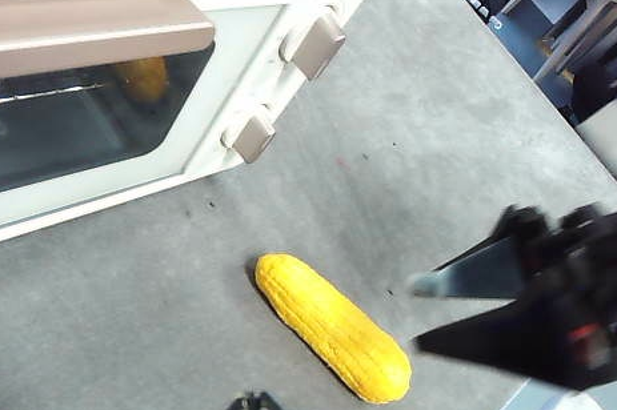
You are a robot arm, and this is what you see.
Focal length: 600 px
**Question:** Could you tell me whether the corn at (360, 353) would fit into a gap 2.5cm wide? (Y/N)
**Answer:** N

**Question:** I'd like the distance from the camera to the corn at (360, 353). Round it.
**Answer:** 41cm from the camera.

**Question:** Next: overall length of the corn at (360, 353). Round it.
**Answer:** 13cm, roughly.

